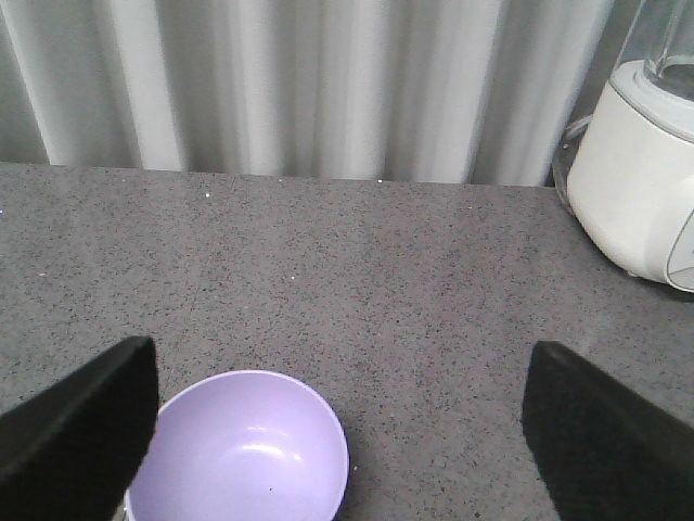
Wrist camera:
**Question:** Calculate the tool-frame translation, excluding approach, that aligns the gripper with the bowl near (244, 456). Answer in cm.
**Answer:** left: 7.0, then down: 20.6

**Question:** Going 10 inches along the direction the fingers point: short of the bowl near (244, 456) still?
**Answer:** no

